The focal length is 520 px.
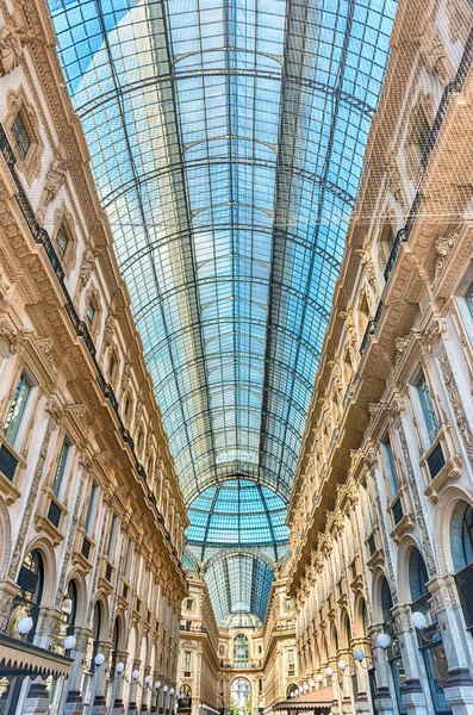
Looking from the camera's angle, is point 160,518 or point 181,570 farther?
point 181,570

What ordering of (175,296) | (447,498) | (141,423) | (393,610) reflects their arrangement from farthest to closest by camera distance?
(175,296) > (141,423) > (393,610) > (447,498)

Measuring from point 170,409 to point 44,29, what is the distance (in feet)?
137

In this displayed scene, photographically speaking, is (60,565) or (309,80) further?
(309,80)

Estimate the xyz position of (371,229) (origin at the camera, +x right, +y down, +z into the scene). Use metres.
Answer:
(5.55, -5.28, 21.61)

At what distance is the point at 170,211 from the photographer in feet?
116

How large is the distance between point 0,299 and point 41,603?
9789mm

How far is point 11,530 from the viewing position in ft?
47.4

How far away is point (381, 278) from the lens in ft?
67.1

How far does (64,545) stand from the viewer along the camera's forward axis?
1853 centimetres

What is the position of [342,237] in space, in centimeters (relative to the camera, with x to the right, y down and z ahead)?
(666, -752, 3291)

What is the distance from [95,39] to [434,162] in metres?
18.4

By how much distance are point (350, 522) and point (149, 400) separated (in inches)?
602

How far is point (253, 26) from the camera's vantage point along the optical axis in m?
26.4

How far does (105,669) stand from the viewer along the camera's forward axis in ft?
76.6

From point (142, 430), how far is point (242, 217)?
678 inches

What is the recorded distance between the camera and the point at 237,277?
44.6 m

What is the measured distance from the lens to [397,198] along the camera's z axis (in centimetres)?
1861

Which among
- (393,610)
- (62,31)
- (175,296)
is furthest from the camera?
(175,296)

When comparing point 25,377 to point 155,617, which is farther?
point 155,617

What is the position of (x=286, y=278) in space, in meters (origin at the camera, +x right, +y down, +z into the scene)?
(3.97, -6.29, 41.59)

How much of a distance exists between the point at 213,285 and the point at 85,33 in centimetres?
2359

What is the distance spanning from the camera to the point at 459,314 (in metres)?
13.5
